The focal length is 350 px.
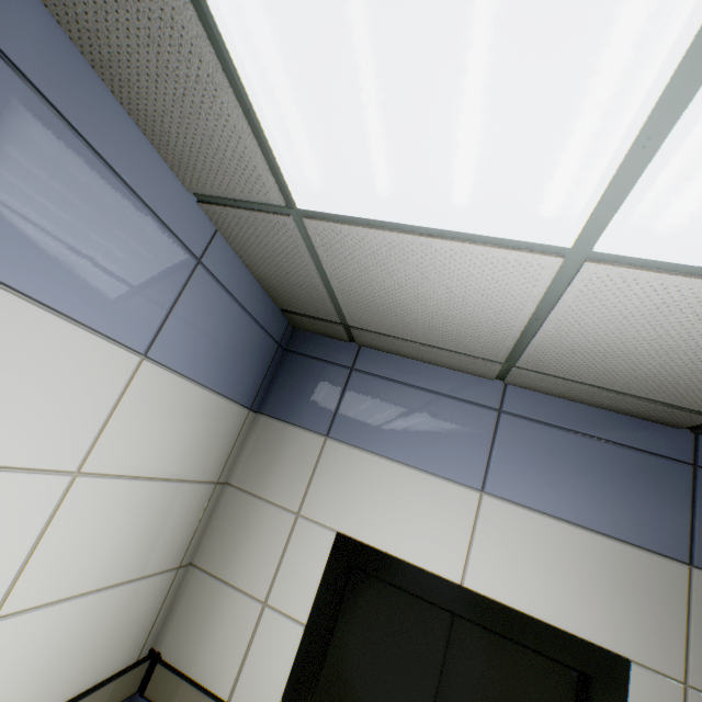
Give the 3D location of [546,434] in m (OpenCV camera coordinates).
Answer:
(1.16, 0.50, 2.09)

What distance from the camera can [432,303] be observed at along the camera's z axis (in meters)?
1.64

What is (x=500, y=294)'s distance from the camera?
4.58 feet

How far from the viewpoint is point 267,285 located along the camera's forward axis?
2123 mm

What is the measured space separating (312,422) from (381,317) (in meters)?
0.90

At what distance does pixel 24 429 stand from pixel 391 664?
207 centimetres

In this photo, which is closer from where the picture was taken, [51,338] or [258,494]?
[51,338]

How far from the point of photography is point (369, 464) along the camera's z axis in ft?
7.27

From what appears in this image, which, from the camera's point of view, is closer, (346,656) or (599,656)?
(599,656)

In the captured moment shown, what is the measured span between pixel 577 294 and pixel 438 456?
1.27 metres

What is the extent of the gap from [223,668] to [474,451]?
6.13ft

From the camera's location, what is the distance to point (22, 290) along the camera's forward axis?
1041 mm

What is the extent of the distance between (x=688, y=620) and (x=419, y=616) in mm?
1271

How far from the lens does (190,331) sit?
1709mm

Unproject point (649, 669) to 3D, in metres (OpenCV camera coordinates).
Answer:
(1.39, 1.48, 1.63)

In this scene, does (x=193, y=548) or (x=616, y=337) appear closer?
(x=616, y=337)

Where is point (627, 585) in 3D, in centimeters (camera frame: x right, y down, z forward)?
(139, 117, 176)

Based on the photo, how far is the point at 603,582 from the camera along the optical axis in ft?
5.83

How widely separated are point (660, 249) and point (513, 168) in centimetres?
48

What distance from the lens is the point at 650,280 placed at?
3.51 feet

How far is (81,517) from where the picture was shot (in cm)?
141

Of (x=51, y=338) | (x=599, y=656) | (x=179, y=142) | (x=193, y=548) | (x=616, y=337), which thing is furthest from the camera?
(x=193, y=548)

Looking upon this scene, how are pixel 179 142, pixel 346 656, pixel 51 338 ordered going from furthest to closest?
1. pixel 346 656
2. pixel 179 142
3. pixel 51 338
